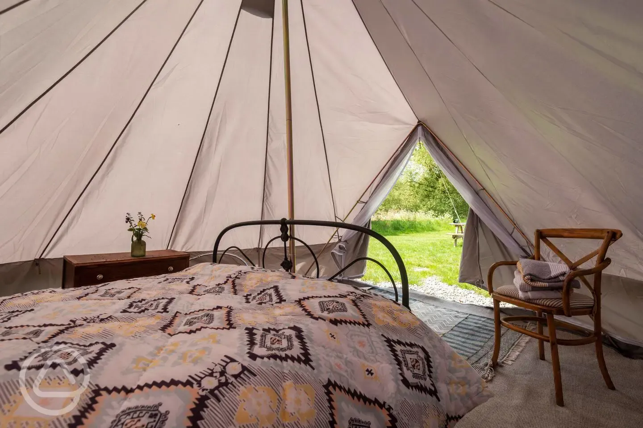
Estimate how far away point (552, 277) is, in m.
2.19
